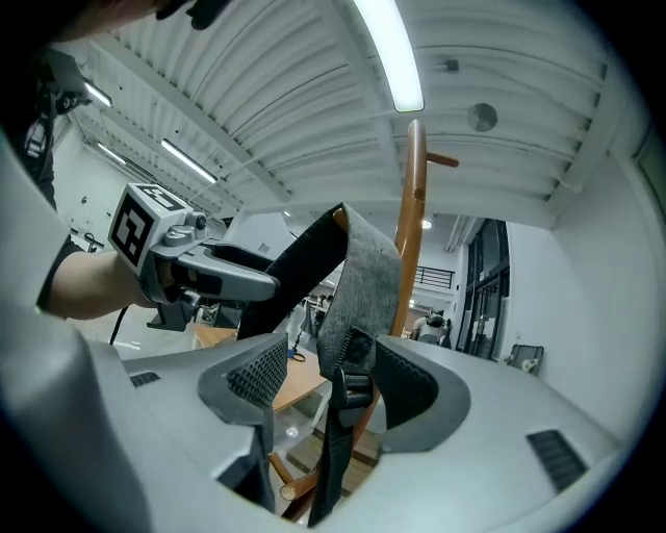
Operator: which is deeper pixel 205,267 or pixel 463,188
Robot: pixel 463,188
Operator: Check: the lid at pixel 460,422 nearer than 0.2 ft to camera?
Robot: not in this picture
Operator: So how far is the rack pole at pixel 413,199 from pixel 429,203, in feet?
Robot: 6.1 ft
